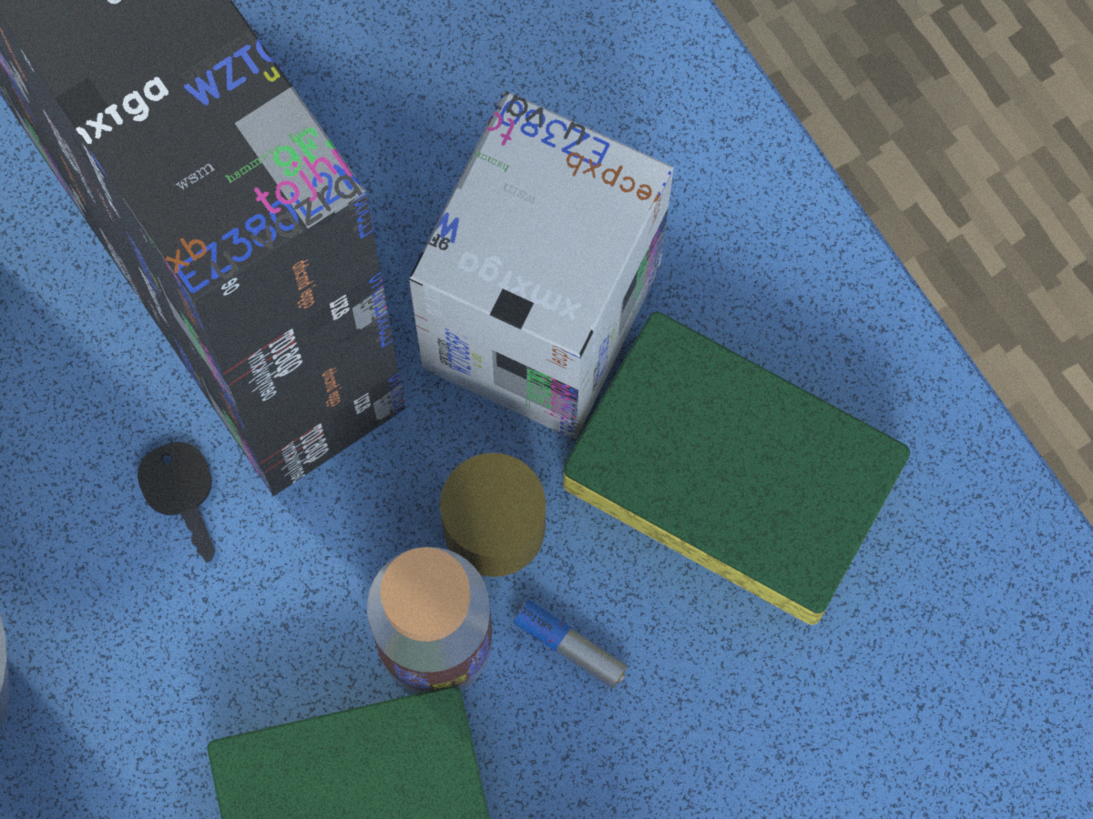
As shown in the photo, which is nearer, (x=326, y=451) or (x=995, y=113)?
(x=326, y=451)

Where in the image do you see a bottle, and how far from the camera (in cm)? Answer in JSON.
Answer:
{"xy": [431, 620], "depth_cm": 104.8}

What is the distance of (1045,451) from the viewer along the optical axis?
6.651 ft

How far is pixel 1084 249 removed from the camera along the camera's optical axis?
2.06 m

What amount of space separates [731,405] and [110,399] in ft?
0.77

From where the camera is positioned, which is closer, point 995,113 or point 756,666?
point 756,666

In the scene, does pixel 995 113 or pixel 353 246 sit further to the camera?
pixel 995 113

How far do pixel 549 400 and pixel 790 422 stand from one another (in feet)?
0.29

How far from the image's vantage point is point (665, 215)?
3.639ft

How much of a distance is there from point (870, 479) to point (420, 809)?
201 mm

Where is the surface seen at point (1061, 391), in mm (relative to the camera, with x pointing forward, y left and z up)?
(2037, -335, 12)

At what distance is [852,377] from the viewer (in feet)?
3.85

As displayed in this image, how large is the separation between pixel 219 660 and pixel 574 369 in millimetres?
188

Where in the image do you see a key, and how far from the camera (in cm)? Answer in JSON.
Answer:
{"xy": [178, 489], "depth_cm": 116.1}

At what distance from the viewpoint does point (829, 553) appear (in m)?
1.13

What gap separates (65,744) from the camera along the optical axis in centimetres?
114.2

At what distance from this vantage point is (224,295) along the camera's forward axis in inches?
35.71

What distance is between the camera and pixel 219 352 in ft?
3.13

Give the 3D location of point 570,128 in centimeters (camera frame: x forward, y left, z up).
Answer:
(106.3, -0.8, 9.5)
